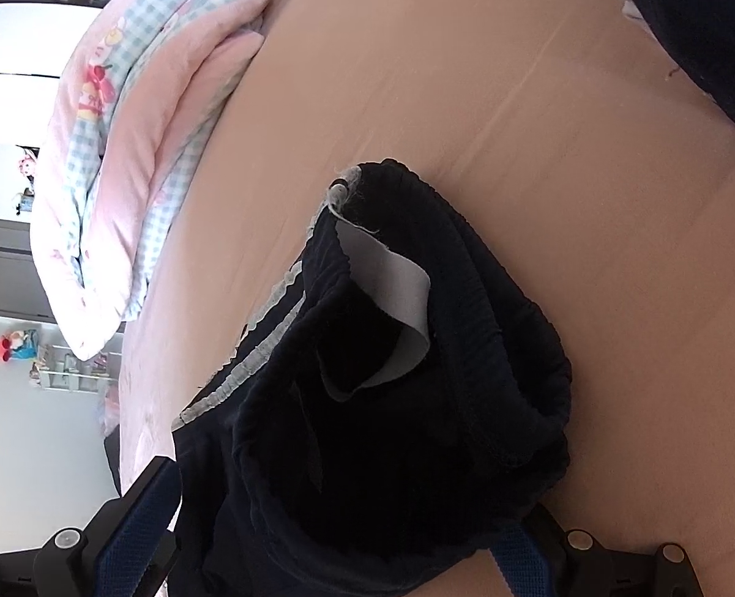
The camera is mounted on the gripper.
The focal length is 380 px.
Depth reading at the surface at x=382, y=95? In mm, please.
193mm
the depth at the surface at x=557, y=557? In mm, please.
62mm
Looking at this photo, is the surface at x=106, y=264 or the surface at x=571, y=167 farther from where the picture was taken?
the surface at x=106, y=264
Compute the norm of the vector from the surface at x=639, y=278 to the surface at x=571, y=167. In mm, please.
42mm
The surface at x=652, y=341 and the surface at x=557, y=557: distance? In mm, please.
58mm
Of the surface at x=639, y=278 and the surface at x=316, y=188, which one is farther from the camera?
the surface at x=316, y=188
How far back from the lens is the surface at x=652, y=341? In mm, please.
78mm
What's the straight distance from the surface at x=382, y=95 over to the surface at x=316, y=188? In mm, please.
73mm
